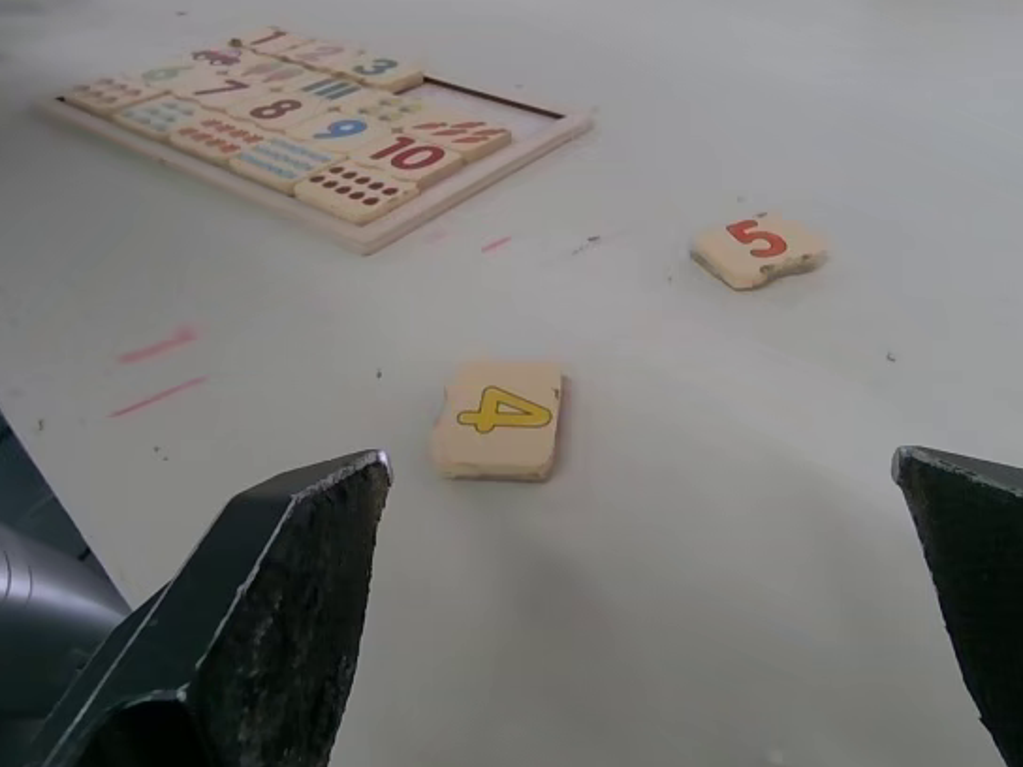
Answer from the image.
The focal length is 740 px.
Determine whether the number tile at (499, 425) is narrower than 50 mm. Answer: Yes
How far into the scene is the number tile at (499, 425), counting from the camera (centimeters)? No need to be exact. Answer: Approximately 16 cm
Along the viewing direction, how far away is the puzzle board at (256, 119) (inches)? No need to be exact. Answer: Approximately 11 in
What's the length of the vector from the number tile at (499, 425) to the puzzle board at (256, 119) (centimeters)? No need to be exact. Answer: Approximately 20 cm
